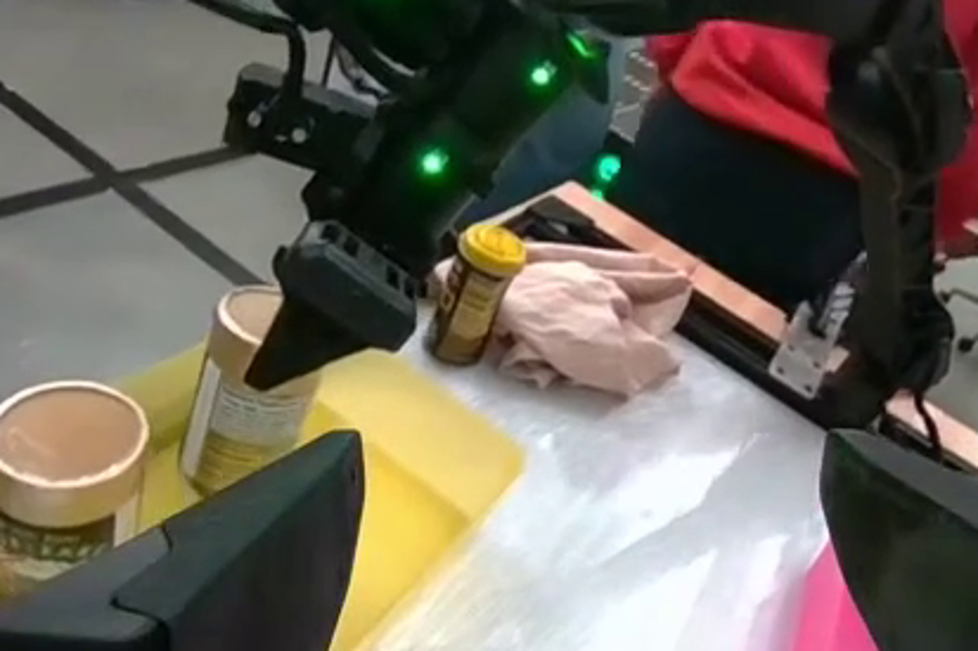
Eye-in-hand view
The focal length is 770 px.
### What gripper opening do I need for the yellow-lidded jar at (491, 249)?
0.046 meters

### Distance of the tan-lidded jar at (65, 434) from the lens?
0.310 meters

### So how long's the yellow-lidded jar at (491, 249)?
0.113 meters

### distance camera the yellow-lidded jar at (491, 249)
0.553 meters

